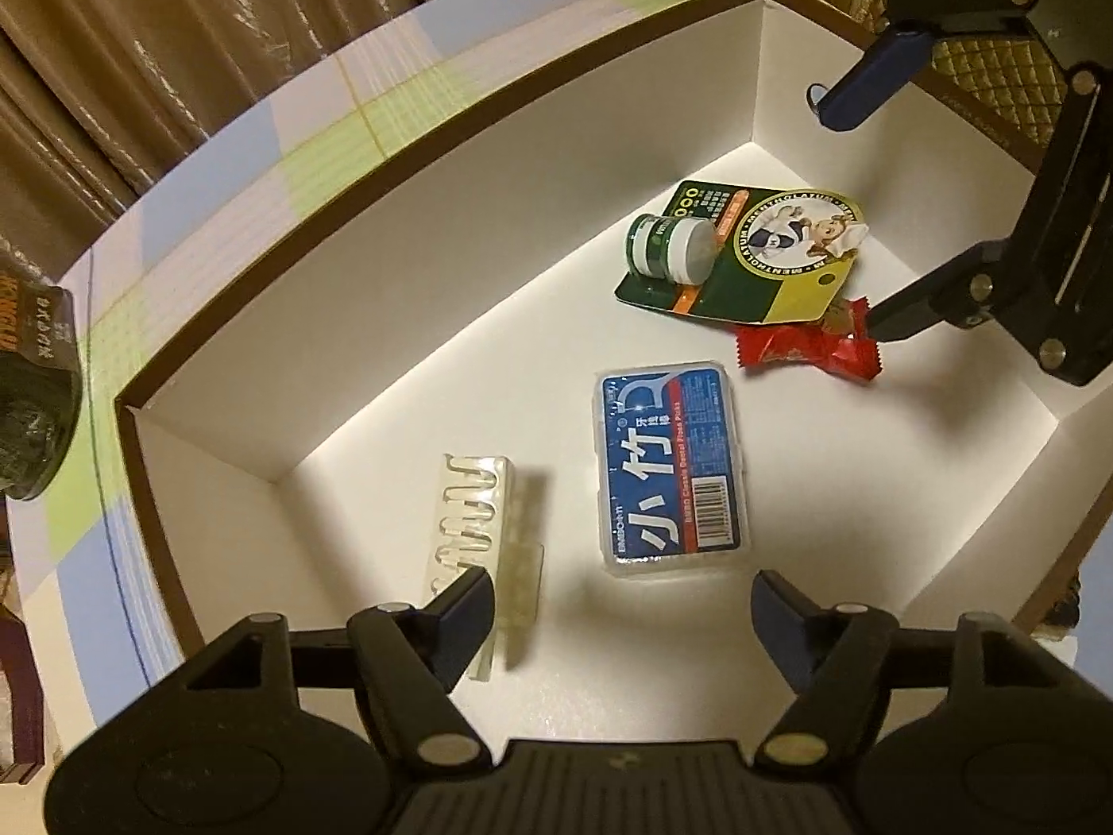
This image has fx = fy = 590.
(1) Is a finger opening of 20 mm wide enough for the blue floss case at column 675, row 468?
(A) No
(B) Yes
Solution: (A)
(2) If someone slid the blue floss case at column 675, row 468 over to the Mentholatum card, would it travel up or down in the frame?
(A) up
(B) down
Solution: (A)
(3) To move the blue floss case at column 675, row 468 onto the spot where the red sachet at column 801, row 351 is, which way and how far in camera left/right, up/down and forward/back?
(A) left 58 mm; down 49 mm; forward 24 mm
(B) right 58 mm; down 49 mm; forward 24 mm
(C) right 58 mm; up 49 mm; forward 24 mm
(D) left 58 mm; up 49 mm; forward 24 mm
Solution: (C)
